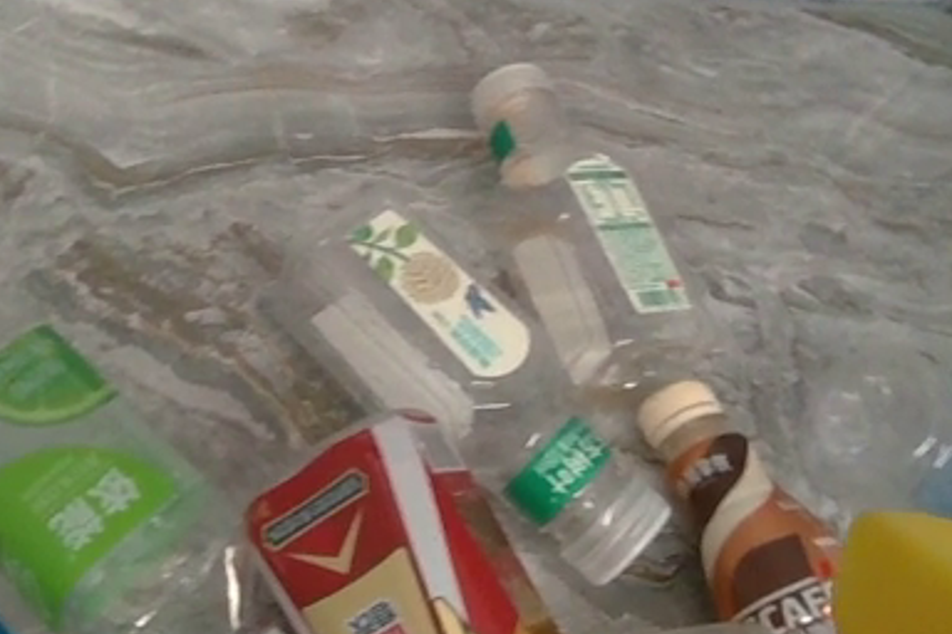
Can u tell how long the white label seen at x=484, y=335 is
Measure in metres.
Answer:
~0.077 m
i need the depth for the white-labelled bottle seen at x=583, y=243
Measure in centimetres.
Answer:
~39.9 cm
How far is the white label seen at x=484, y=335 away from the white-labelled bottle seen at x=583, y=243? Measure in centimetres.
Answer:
~7.5 cm
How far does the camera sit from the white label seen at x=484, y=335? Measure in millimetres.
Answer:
~350 mm
